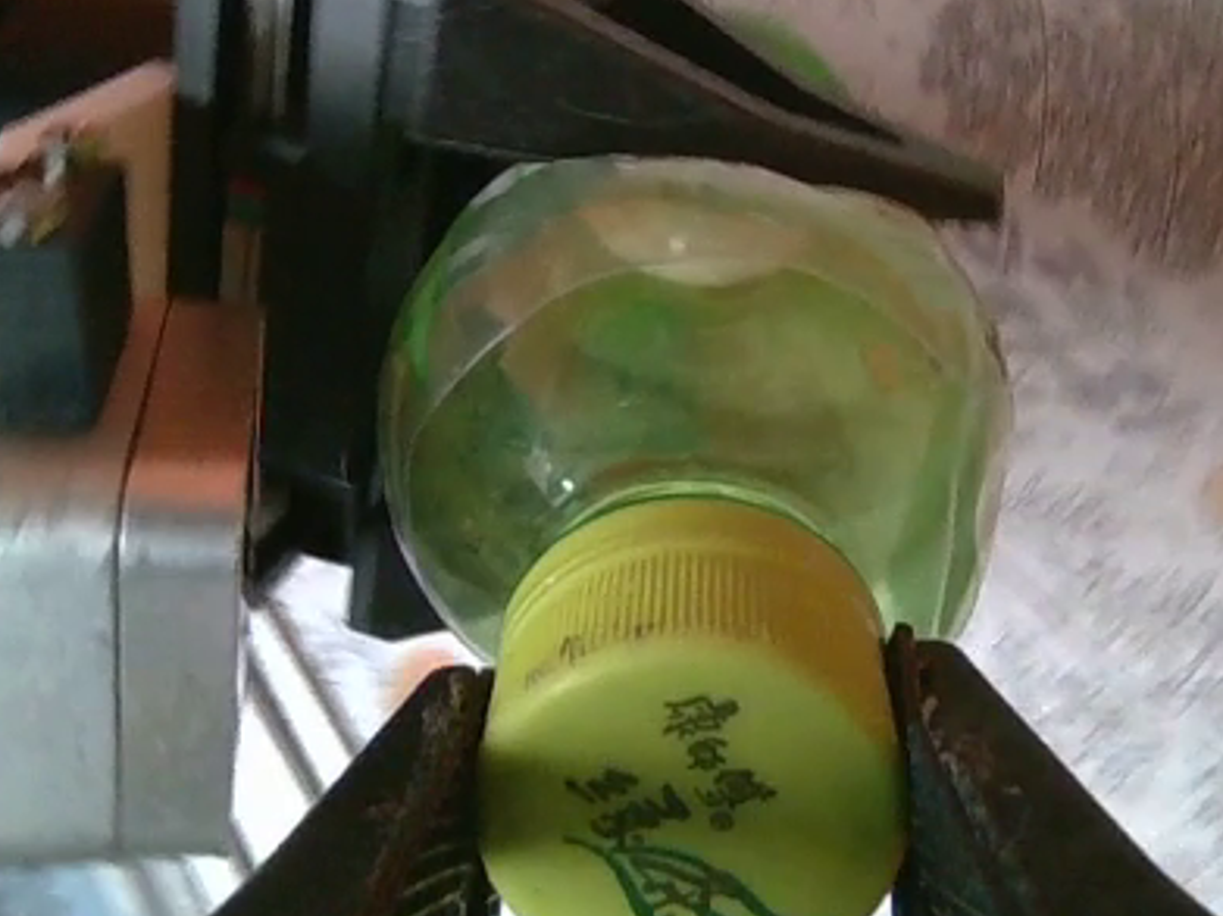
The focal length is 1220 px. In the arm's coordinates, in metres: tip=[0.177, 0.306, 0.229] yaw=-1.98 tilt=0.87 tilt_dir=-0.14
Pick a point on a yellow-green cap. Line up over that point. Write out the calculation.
Yellow-green cap: at (680, 748)
Where the gripper would land: (683, 712)
Offset right in the image ≈ 0.004 m
Offset up in the image ≈ -0.002 m
Image right, in the arm's axes = (cos(yaw), sin(yaw)) = (cos(-1.98), sin(-1.98)) = (-0.398, -0.917)
Image up, in the arm's axes = (-sin(yaw), cos(yaw)) = (0.917, -0.398)
Move = offset right × image right + offset up × image up = 0.004 × (-0.398, -0.917) + (-0.002) × (0.917, -0.398) = (-0.003, -0.003) m
New position = tip + move = (0.177, 0.306) + (-0.003, -0.003) = (0.174, 0.303) m
Length of the move = √((-0.003)² + (-0.003)²) = 0.004 m
Lined up already (within 0.02 m)? 0.004 < 0.02, so yes
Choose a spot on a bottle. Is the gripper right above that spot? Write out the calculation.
Bottle: at (699, 364)
Where the gripper would land: (683, 712)
Offset right in the image ≈ 0.000 m
Offset up in the image ≈ 0.030 m
Image right, in the arm's axes = (cos(yaw), sin(yaw)) = (cos(-1.98), sin(-1.98)) = (-0.398, -0.917)
Image up, in the arm's axes = (-sin(yaw), cos(yaw)) = (0.917, -0.398)
Move = offset right × image right + offset up × image up = 0.000 × (-0.398, -0.917) + 0.030 × (0.917, -0.398) = (0.028, -0.012) m
New position = tip + move = (0.177, 0.306) + (0.028, -0.012) = (0.205, 0.294) m
Length of the move = √(0.028² + (-0.012)²) = 0.030 m
Lined up (within 0.02 m)? 0.030 ≥ 0.02, so no
